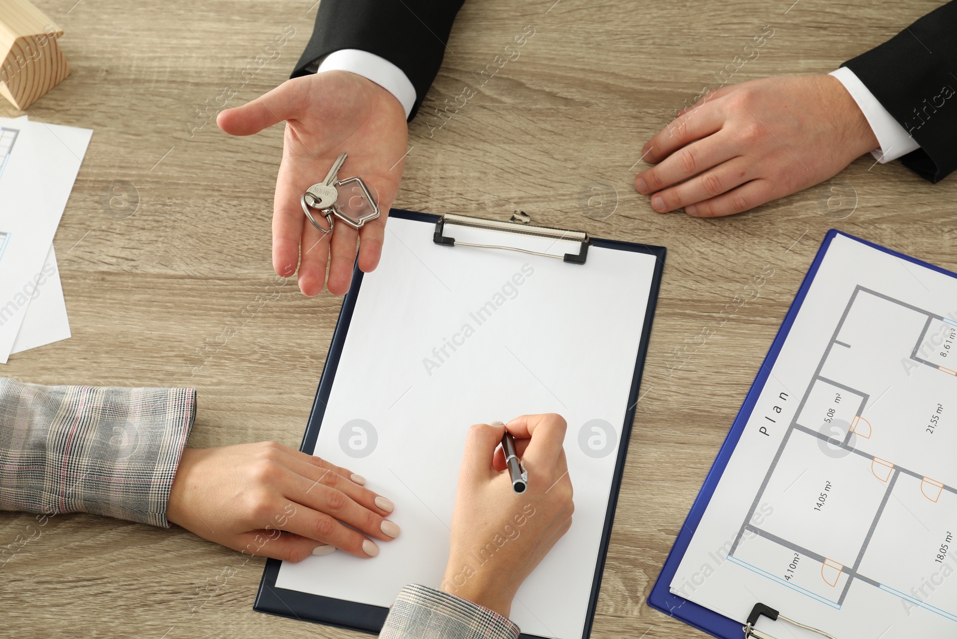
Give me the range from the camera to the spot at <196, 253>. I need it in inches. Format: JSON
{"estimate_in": 25.0}
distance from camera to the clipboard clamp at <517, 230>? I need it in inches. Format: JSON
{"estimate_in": 24.5}
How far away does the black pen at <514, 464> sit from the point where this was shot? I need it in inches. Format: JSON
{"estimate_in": 20.9}
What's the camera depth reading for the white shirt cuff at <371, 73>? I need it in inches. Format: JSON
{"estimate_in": 26.2}
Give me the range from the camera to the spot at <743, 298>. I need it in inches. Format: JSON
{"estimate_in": 23.9}
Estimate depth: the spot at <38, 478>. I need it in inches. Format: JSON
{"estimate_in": 21.4}
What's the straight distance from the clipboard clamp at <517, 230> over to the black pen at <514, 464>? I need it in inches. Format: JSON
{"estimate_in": 7.5}
